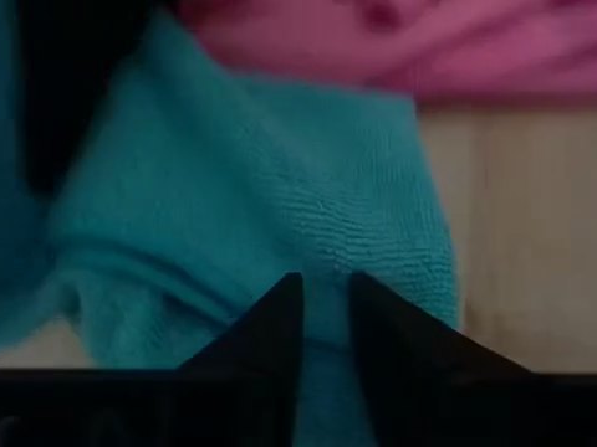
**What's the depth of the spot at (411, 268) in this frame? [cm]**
11.0 centimetres from the camera.

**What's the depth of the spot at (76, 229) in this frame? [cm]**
Maybe 12.5 centimetres.

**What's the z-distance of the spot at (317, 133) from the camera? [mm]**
That's 129 millimetres.

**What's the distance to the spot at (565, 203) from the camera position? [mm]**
Estimated at 131 millimetres.

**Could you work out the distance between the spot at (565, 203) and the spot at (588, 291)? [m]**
Estimated: 0.031 metres.

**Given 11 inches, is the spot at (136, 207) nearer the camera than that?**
Yes

